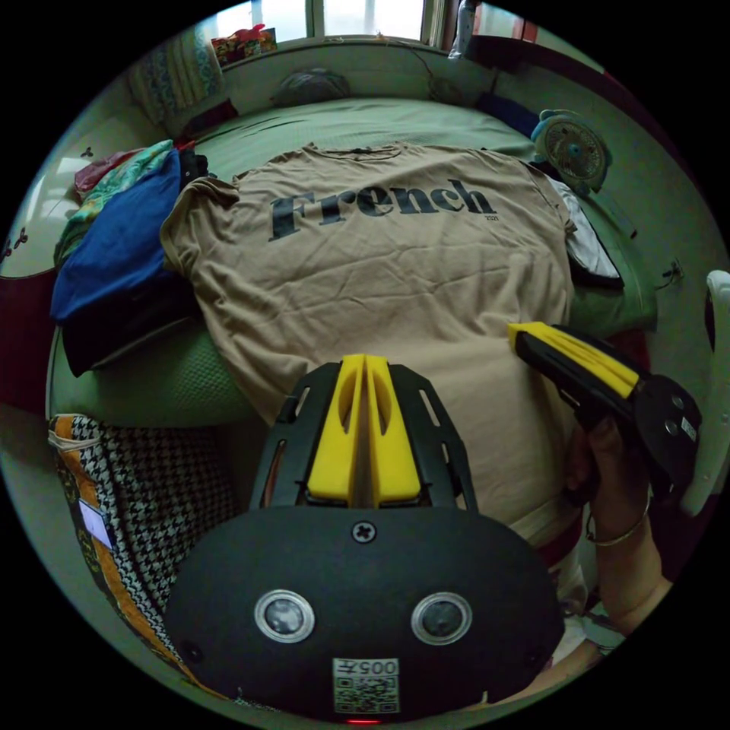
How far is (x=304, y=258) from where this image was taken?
22.8 centimetres

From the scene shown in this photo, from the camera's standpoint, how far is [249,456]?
56.3 centimetres

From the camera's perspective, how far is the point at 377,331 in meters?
0.21

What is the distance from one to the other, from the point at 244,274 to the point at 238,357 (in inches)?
4.23

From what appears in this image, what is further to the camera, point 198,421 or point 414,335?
point 198,421

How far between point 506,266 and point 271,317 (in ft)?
0.97

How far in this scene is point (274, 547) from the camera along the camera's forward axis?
0.04 meters

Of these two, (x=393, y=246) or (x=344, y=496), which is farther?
(x=393, y=246)

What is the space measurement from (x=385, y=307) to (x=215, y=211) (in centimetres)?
28.3

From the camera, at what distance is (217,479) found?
1.551ft

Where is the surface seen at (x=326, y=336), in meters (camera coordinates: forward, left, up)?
(0.214, 0.041, 0.036)

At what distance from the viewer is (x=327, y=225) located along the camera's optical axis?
0.24 m

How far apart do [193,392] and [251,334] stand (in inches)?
4.32

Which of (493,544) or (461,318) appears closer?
(493,544)

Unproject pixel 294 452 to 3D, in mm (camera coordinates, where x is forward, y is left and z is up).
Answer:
(71, 26, -29)

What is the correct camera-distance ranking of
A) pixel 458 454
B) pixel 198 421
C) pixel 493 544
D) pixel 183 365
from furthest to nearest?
pixel 198 421
pixel 183 365
pixel 458 454
pixel 493 544

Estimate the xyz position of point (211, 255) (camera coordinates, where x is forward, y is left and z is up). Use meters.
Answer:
(0.204, 0.197, 0.147)

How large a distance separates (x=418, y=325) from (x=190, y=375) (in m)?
0.27

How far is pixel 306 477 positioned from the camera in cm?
6.5

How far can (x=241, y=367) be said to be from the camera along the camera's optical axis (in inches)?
7.99

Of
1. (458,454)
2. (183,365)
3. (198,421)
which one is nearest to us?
(458,454)

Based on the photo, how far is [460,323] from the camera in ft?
0.68

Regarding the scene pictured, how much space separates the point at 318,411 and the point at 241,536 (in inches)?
2.18
